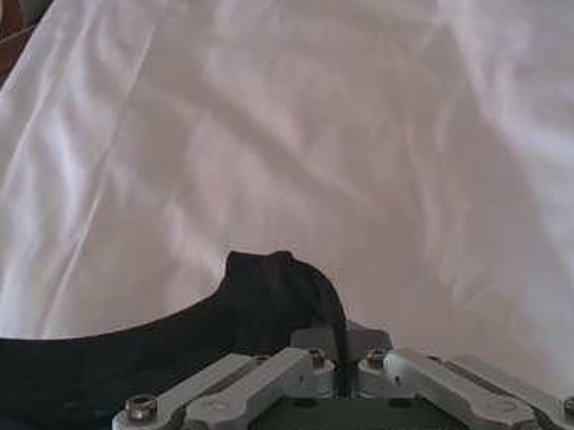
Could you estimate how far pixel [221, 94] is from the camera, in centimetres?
71.9 centimetres
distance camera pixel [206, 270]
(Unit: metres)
0.515 metres
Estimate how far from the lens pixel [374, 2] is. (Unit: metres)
0.718 metres
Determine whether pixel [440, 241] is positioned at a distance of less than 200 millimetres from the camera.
nope
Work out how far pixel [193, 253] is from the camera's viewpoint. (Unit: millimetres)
538 millimetres
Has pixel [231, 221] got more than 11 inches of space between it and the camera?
yep
